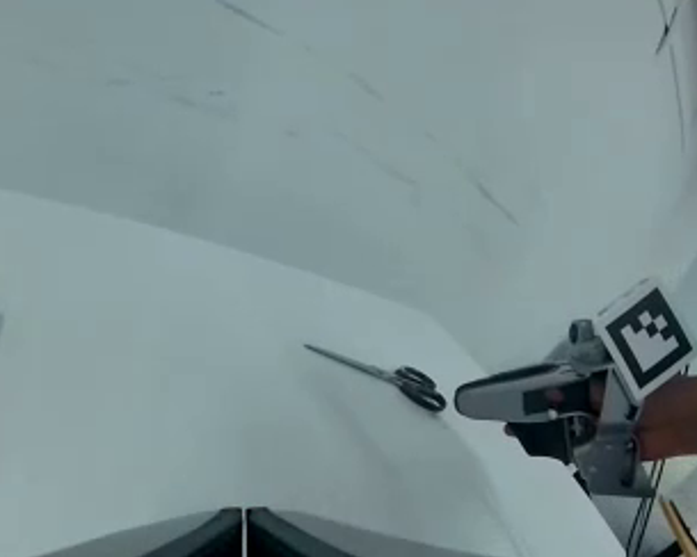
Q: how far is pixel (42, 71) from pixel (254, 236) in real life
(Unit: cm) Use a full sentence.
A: Pixel (254, 236) and pixel (42, 71) are 45.9 centimetres apart.
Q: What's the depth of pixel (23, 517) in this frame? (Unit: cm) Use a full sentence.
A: The camera is separated from pixel (23, 517) by 7.1 centimetres.
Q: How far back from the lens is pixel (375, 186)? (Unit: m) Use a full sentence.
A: Along the camera's viewing axis, pixel (375, 186) is 0.760 metres out.
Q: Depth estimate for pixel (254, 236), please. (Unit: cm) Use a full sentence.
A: The z-distance from the camera to pixel (254, 236) is 66.6 centimetres.
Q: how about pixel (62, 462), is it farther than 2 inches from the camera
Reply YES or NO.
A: YES
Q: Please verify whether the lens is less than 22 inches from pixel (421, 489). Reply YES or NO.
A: YES
